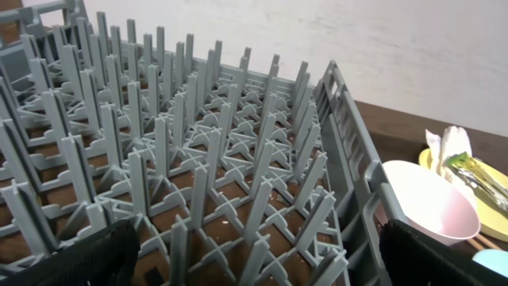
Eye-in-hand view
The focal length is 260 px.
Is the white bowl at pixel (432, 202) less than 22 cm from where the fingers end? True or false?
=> False.
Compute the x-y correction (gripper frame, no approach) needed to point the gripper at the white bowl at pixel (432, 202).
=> Right 23.4 cm, down 14.5 cm.
